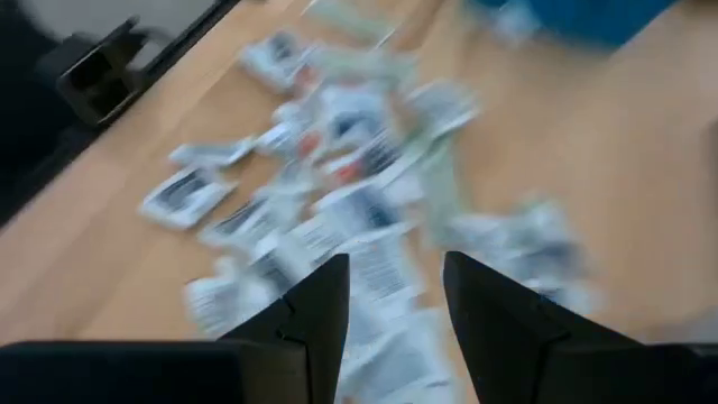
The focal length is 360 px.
**How much distance separates the camera from point (489, 166)?**
Point (489, 166) has a depth from the camera of 28.7cm.

**How much distance separates the camera from point (638, 268)?**
Point (638, 268) has a depth from the camera of 25.7cm.

**How much distance separates the camera from point (397, 129)?**
Point (397, 129) has a depth from the camera of 29.4cm.

**How much distance separates the camera from point (305, 153)?**
Point (305, 153) has a depth from the camera of 27.6cm.

**How much distance separates the camera from point (540, 149)?**
Point (540, 149) has a depth from the camera of 29.9cm.

